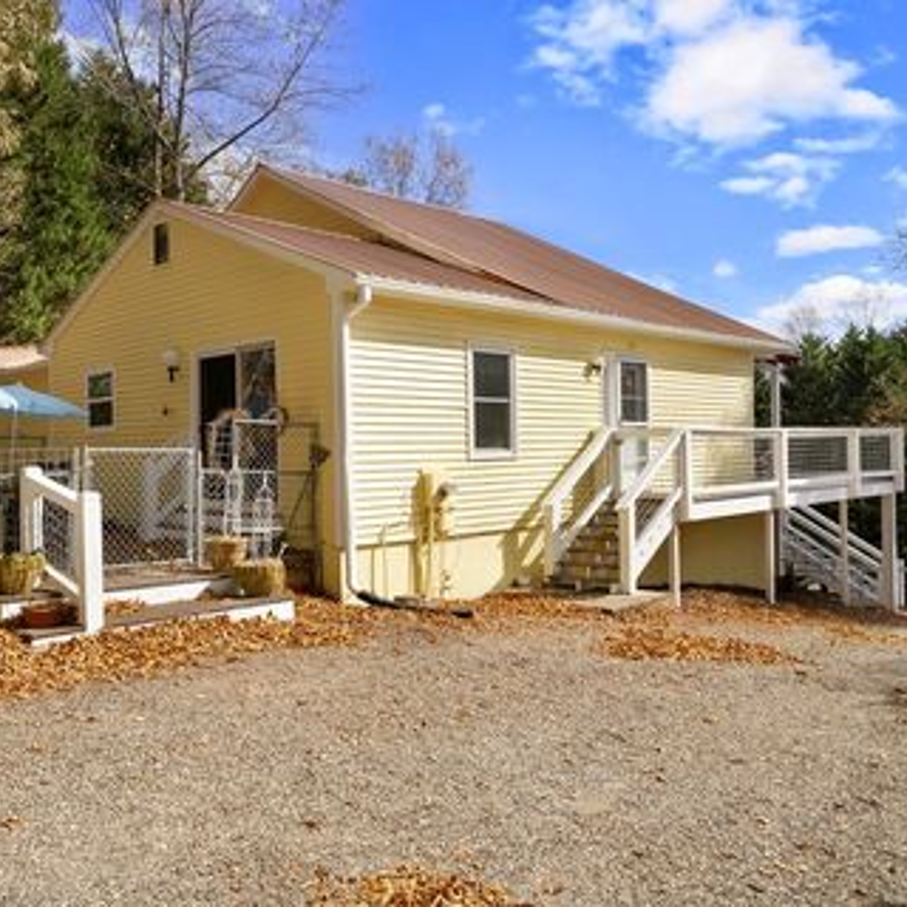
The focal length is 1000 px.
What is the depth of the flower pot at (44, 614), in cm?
816.4
